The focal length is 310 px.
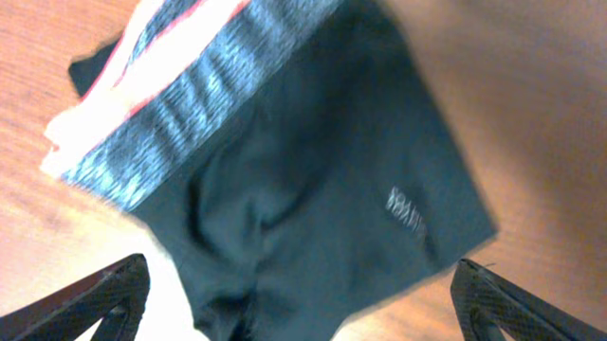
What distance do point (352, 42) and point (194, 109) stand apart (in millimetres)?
120

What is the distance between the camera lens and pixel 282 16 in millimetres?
211

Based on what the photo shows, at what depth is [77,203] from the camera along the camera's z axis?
0.750 feet

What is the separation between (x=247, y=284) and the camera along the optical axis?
8.69 inches

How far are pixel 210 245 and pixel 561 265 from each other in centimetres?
24.9

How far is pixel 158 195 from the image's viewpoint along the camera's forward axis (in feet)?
0.722

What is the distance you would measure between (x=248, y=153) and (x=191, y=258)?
8.6 centimetres

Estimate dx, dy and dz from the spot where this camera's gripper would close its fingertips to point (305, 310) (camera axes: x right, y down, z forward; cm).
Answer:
(0.4, 6.7, 12.5)

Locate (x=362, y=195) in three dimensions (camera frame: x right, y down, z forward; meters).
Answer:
(0.044, 0.019, 0.218)

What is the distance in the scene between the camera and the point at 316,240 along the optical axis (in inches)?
8.59

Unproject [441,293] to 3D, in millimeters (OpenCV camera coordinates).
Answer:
(101, 89, 220)

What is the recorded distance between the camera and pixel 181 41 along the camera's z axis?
21.7cm

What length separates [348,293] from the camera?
22.0cm

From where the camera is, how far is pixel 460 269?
0.092m

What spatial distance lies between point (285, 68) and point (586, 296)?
266 millimetres

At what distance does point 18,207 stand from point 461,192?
0.327 m

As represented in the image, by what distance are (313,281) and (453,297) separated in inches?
5.31

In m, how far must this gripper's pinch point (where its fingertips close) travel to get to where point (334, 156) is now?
0.133

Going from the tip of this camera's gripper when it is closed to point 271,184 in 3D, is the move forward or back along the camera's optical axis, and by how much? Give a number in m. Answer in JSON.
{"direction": "forward", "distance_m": 0.121}

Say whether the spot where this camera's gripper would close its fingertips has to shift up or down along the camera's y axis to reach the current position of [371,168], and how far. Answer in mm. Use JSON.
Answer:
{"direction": "up", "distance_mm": 36}

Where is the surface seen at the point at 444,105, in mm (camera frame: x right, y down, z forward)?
(100, -44, 213)

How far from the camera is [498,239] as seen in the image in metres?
0.216
